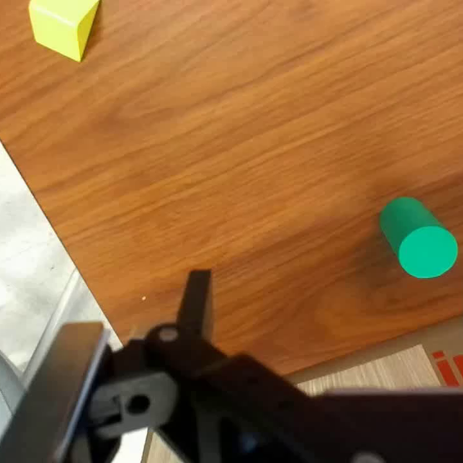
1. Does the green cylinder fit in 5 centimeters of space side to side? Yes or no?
yes
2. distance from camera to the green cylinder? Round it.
about 25 centimeters
